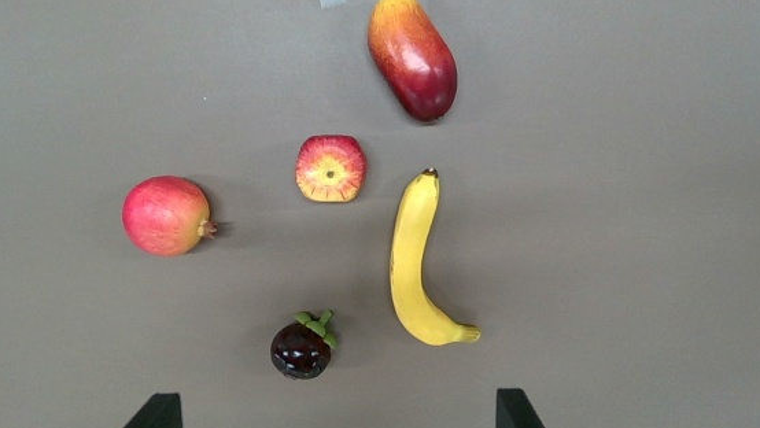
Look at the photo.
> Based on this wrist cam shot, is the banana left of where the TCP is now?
no
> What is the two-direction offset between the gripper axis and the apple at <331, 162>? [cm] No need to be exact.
left 3 / up 7
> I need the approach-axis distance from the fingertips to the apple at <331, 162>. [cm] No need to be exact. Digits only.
32
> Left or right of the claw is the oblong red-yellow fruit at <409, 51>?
right
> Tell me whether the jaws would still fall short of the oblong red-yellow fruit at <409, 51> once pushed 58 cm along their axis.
no
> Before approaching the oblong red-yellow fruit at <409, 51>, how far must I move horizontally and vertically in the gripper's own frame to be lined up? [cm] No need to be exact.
right 4 / up 17
